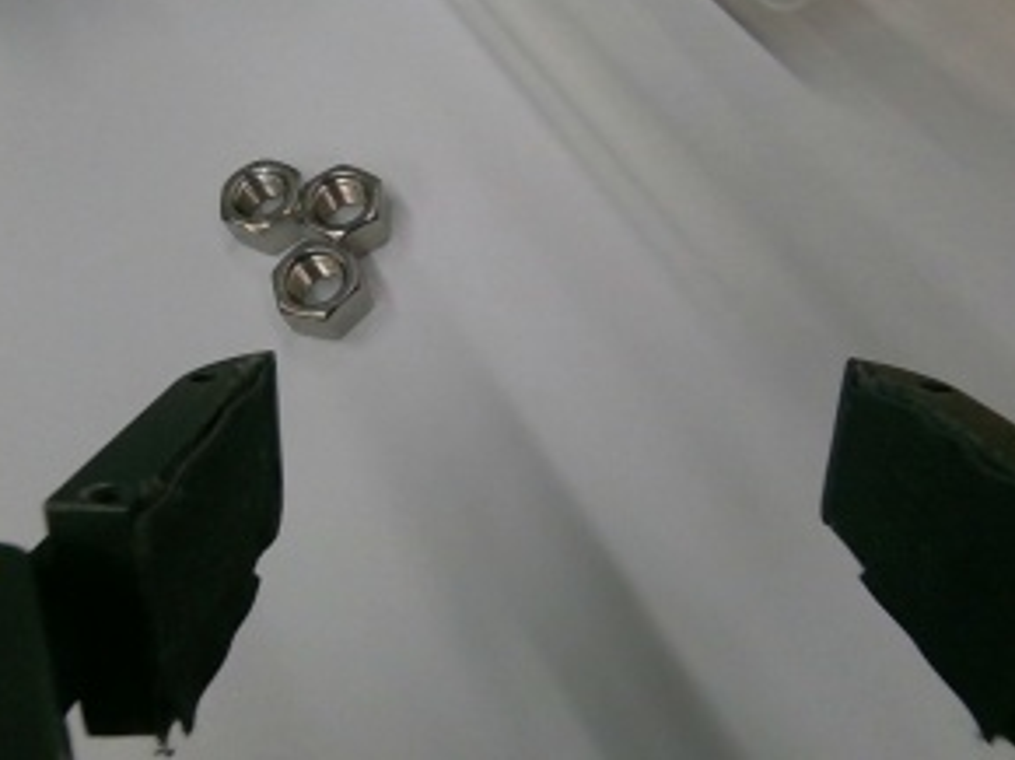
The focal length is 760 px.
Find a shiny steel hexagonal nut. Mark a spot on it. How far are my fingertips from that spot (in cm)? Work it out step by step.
Where the fingertips would meet: at (538, 383), depth ~ 11.2 cm
Shiny steel hexagonal nut: at (341, 204), depth ~ 20.1 cm
Ahead = object depth - fingertip depth = 20.1 - 11.2 = 8.9 cm
Right of the fingertips ~ -4.5 cm
Down from the fingertips ~ -4.2 cm
Straight-line distance = sqrt(ahead**2 + right**2 + down**2) = sqrt(8.9**2 + (-4.5)**2 + (-4.2)**2) = 10.8 cm
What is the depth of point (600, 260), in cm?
18.9
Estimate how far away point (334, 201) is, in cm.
19.8
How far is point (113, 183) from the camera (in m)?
0.221
